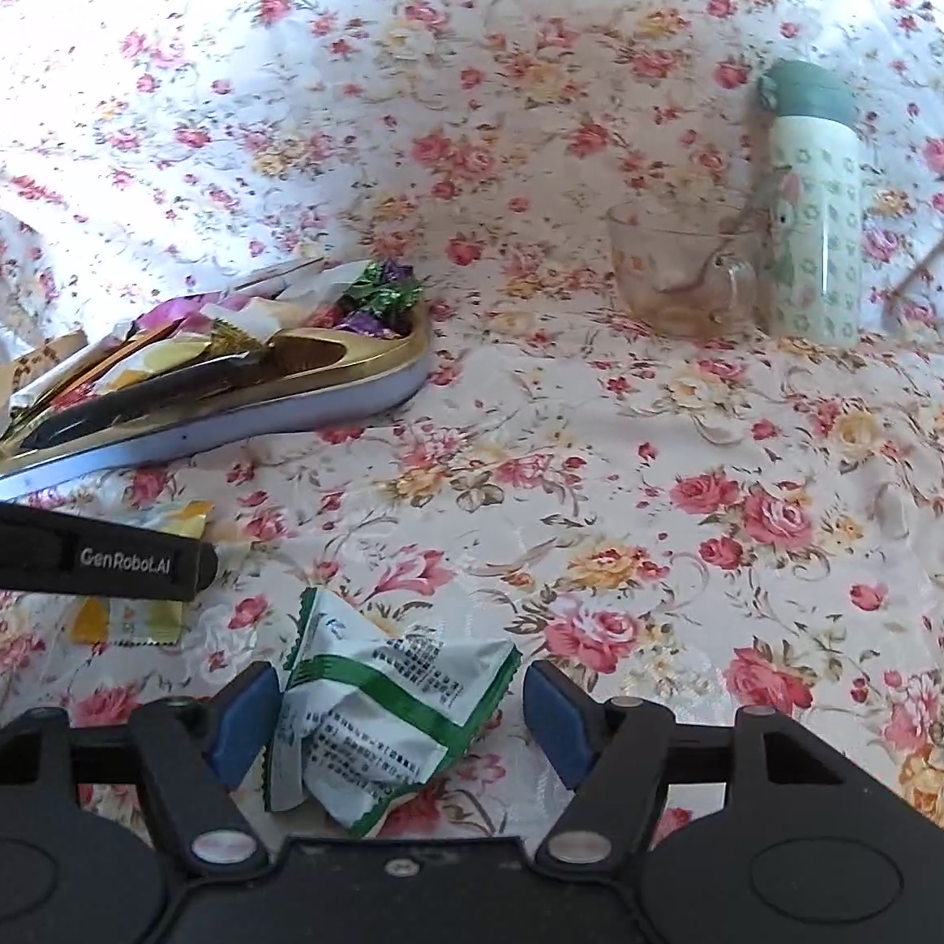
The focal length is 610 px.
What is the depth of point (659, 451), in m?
0.244
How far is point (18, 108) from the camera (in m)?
0.320
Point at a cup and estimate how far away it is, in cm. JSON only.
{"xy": [689, 262], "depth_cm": 32.7}
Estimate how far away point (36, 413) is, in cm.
31.9
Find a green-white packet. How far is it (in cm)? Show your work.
Location: (379, 712)
Opposite edges: (284, 697), (466, 747)
Span in pixels = √((466 − 284)² + (747 − 697)²) = 189 px
True span ≈ 4.1 cm
Depth = focal length × true span / span in pixels = 610 × 4.1 / 189 = 13.2 cm
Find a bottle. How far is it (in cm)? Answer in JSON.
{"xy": [816, 229], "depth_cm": 27.3}
